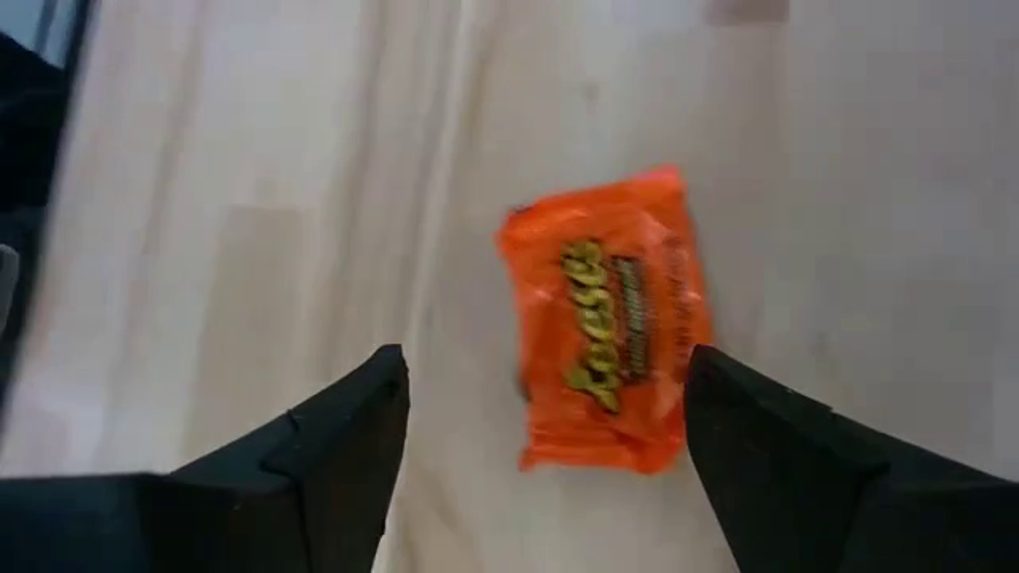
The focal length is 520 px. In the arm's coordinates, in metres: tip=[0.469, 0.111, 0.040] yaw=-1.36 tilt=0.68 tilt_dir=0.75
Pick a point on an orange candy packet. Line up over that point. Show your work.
Orange candy packet: at (610, 328)
Where the gripper would land: (574, 378)
Gap right in the image ≈ 0.009 m
Gap up in the image ≈ 0.011 m
Image right, in the arm's axes = (cos(yaw), sin(yaw)) = (cos(-1.36), sin(-1.36)) = (0.209, -0.978)
Image up, in the arm's axes = (-sin(yaw), cos(yaw)) = (0.978, 0.209)
Move = gap right * image right + gap up * image up = 0.009 * (0.209, -0.978) + 0.011 * (0.978, 0.209) = (0.013, -0.007) m
Target = tip + move = (0.469, 0.111) + (0.013, -0.007) = (0.482, 0.104) m
Length of the move = sqrt(0.013^2 + (-0.007)^2) = 0.015 m
Already lined up (within 0.02 m)? 0.015 < 0.02, so yes
